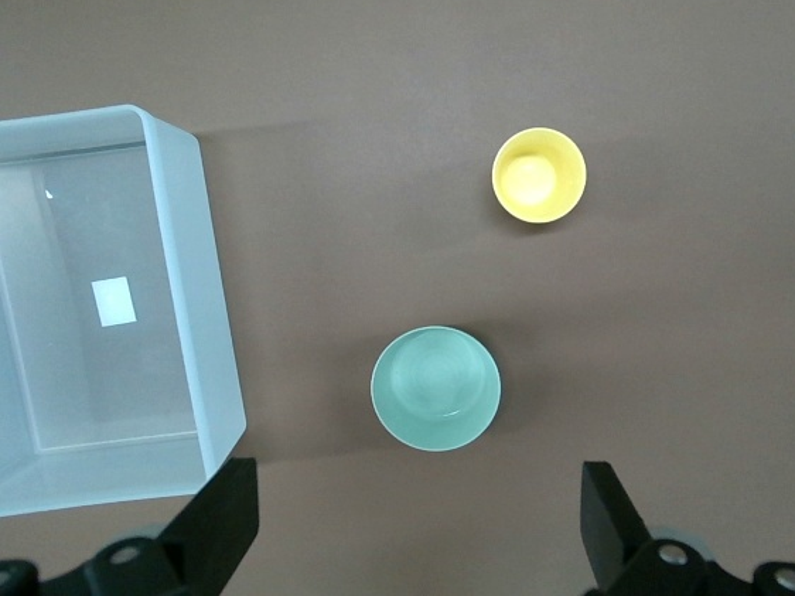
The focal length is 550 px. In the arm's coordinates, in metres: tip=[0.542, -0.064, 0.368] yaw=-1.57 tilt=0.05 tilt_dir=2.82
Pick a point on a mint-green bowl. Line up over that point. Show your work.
Mint-green bowl: at (434, 380)
Spot straight below the gripper: (453, 273)
Offset right in the picture ≈ -0.020 m
Offset up in the picture ≈ -0.109 m
Picture right, in the arm's axes = (cos(yaw), sin(yaw)) = (cos(-1.57), sin(-1.57)) = (0.001, -1.000)
Picture up, in the arm's axes = (-sin(yaw), cos(yaw)) = (1.000, 0.001)
Move = offset right · picture right + offset up · picture up = -0.020 · (0.001, -1.000) + (-0.109) · (1.000, 0.001) = (-0.109, 0.020) m
Target = tip + move = (0.542, -0.064) + (-0.109, 0.020) = (0.433, -0.044) m
Length of the move = √((-0.109)² + 0.020²) = 0.111 m
Lined up to begin with (within 0.02 m)? 0.111 ≥ 0.02, so no
